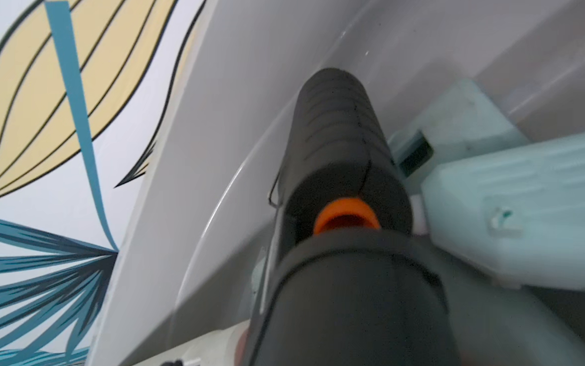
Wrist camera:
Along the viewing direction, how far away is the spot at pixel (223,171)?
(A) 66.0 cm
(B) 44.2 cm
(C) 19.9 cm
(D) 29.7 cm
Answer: C
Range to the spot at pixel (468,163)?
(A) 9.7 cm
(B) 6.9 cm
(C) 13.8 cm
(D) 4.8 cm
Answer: A
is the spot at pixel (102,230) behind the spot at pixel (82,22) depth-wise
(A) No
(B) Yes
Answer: B
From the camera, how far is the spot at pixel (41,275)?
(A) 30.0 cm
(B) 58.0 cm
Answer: A
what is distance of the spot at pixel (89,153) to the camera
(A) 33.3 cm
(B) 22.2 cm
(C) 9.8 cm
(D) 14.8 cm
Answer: B
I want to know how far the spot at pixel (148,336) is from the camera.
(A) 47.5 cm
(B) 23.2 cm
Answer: B
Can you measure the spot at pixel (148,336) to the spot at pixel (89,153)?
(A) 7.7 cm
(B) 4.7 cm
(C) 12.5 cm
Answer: C
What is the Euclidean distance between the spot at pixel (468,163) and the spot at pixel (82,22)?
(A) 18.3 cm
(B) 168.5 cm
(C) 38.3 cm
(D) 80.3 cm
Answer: A
